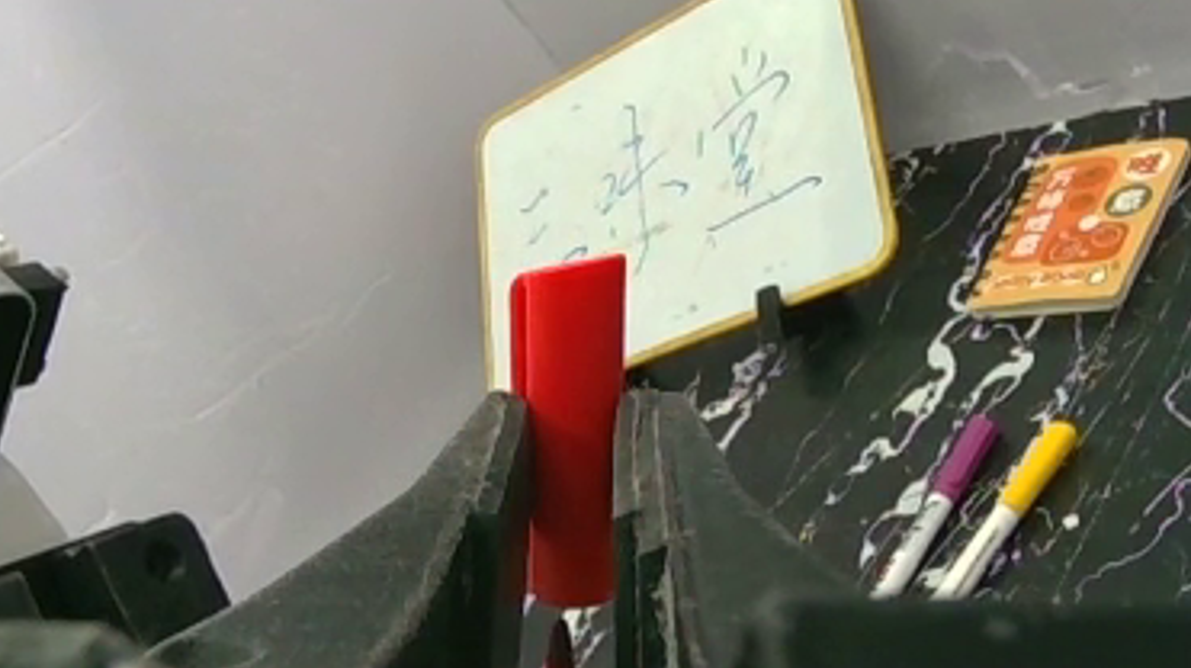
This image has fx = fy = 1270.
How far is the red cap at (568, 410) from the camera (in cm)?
14.2
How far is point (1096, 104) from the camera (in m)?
0.67
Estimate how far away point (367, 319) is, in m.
0.87
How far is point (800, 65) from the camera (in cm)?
69.8
